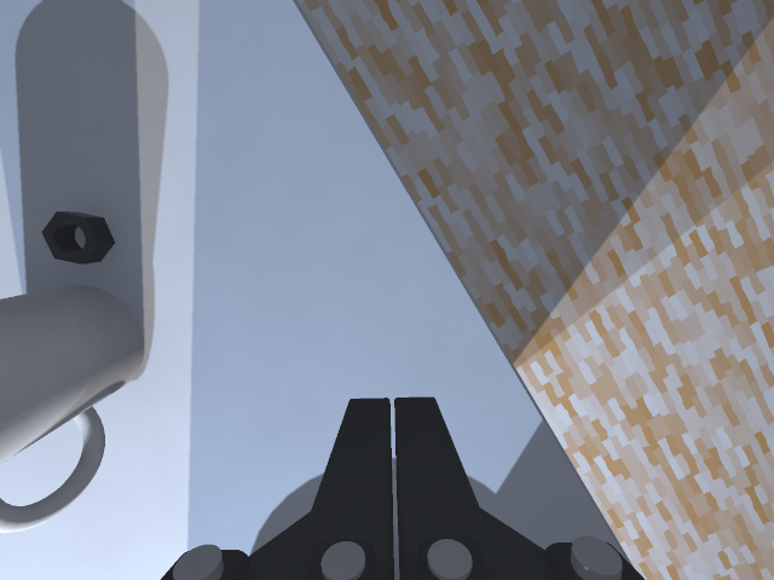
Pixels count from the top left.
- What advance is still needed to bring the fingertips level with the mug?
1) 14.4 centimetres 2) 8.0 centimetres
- 2)
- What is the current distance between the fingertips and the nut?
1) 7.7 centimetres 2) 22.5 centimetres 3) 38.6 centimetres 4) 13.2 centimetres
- 2)
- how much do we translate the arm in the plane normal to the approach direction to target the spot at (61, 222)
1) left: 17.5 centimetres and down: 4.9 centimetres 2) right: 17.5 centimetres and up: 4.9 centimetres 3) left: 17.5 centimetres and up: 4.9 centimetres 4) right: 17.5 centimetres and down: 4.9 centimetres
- 3)
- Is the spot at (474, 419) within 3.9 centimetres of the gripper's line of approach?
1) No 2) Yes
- 1)
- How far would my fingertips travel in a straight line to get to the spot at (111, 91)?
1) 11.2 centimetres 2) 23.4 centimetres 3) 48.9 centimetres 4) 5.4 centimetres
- 2)
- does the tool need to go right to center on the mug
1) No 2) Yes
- 1)
